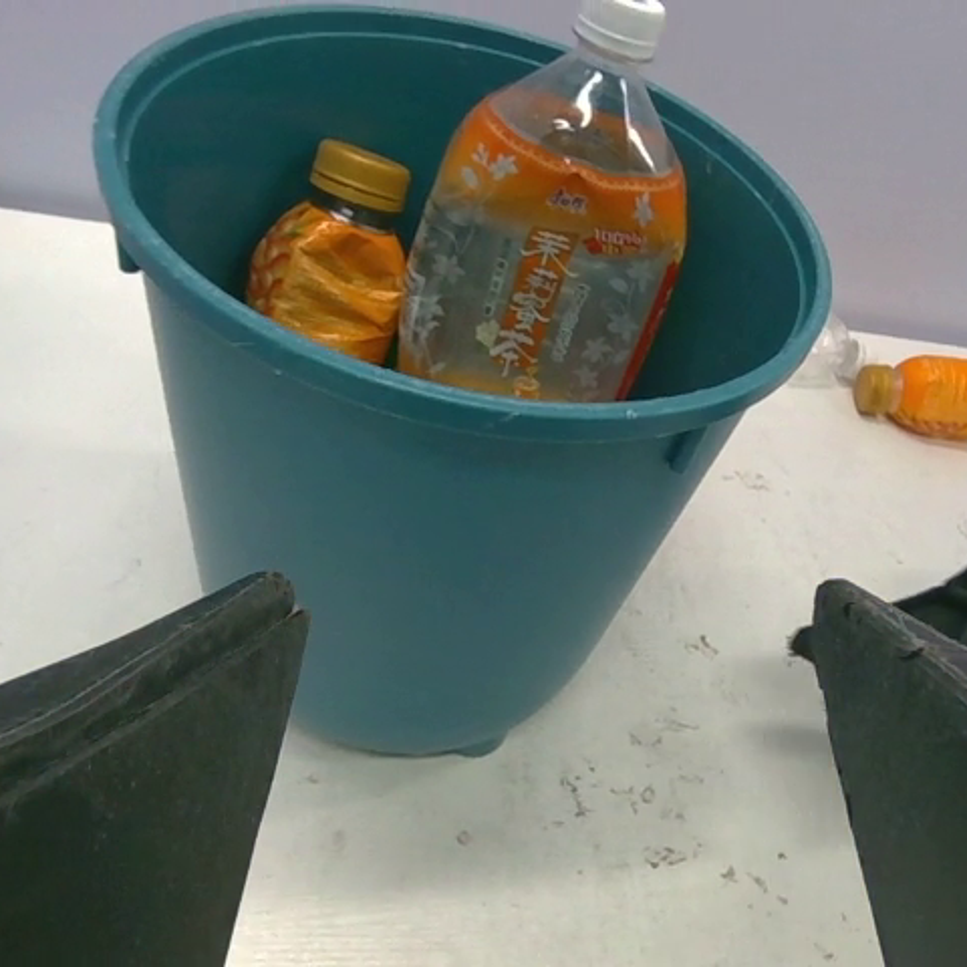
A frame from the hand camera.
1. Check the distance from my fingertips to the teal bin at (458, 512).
4.5 inches
